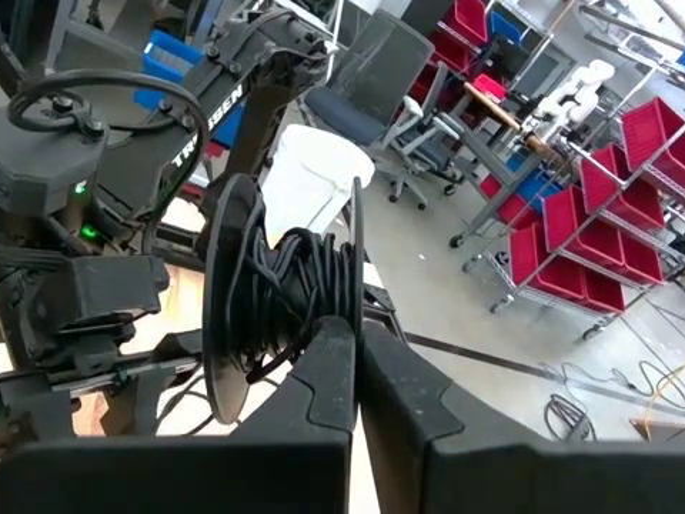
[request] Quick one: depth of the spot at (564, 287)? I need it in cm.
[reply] 330.7 cm
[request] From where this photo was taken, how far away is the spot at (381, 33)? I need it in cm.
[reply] 291.6 cm
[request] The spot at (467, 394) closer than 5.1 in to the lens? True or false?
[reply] true
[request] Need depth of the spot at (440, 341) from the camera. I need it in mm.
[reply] 2549 mm
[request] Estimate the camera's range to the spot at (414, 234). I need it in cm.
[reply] 346.4 cm
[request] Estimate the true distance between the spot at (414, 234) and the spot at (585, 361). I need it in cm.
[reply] 155.1 cm
